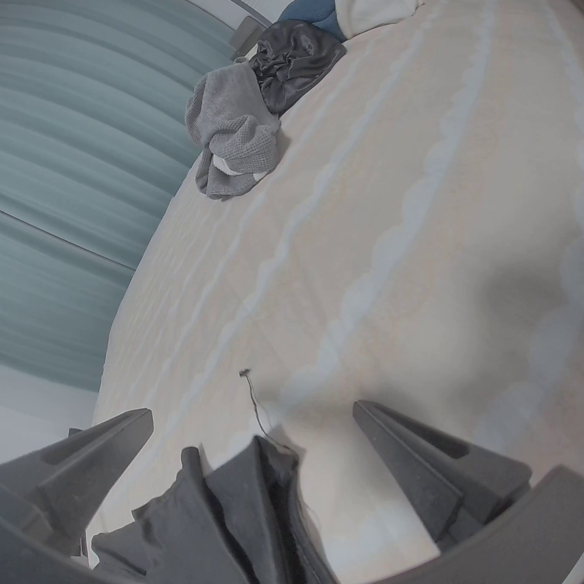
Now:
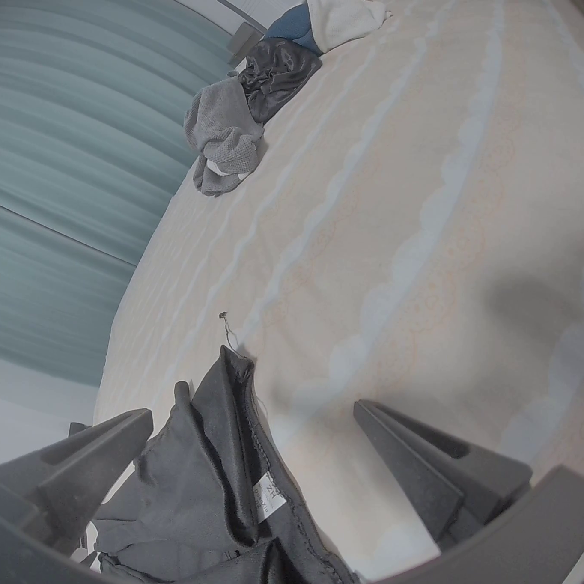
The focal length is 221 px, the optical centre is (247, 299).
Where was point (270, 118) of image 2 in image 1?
[288, 108]
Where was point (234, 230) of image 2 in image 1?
[253, 248]
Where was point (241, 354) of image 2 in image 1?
[277, 441]
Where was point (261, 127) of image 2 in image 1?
[277, 118]
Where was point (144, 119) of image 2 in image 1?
[143, 117]
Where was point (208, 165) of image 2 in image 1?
[215, 163]
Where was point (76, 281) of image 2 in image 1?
[74, 286]
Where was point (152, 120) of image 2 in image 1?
[151, 118]
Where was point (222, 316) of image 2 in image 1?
[244, 373]
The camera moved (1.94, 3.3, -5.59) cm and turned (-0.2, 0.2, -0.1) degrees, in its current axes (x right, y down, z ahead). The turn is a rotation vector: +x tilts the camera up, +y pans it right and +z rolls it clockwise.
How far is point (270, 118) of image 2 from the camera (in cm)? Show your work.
Match in image 1: (288, 108)
Lens distortion: too large to triangulate
Depth ~ 31.7 cm
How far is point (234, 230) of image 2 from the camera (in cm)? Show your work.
Match in image 1: (253, 248)
Lens distortion: small
With the camera's turn undone = (253, 248) rotated by (0.2, -0.2, 0.1) degrees = (252, 247)
Parallax in x = 252 - 234 = 18 px
Pixels from centre = 252 - 247 = 5 px
Depth = (focal length * move right - pixels from centre * move ahead) / parallax = (221 * 1.94 - 5 * (-5.59)) / 18 = (428.74 - (-27.95)) / 18 = 456.69 / 18 = 25.4 cm
